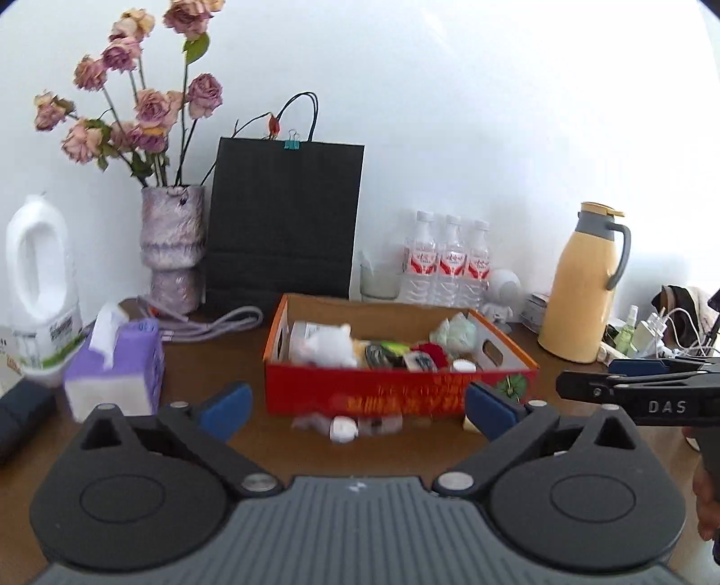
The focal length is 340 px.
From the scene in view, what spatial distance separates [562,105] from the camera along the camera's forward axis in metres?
0.609

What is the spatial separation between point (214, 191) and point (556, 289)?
26.03 inches

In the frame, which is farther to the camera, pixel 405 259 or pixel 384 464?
pixel 405 259

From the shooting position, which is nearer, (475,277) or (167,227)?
(167,227)

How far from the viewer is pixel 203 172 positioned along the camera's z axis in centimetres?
57.7

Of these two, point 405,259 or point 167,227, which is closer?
point 167,227

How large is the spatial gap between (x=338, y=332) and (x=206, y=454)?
0.274m

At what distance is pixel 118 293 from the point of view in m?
0.622

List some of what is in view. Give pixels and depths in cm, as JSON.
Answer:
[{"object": "red-fronted cardboard box", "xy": [396, 391], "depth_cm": 34.9}, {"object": "counter", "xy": [216, 360], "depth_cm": 43.9}, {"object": "white plush toy", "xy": [331, 346], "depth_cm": 32.9}]

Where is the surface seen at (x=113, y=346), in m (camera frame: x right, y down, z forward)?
(-0.247, 0.046, 0.271)

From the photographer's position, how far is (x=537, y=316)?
2.274 feet

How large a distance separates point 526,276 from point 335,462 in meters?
0.645

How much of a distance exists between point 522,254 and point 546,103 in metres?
0.383

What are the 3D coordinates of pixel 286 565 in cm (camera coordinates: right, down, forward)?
(-1.1, 3.9, 3.8)

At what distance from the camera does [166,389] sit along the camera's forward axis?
35.1cm

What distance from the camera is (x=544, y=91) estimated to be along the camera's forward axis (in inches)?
23.43

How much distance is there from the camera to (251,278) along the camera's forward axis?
0.550 metres

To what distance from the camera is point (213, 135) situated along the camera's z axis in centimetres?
55.8
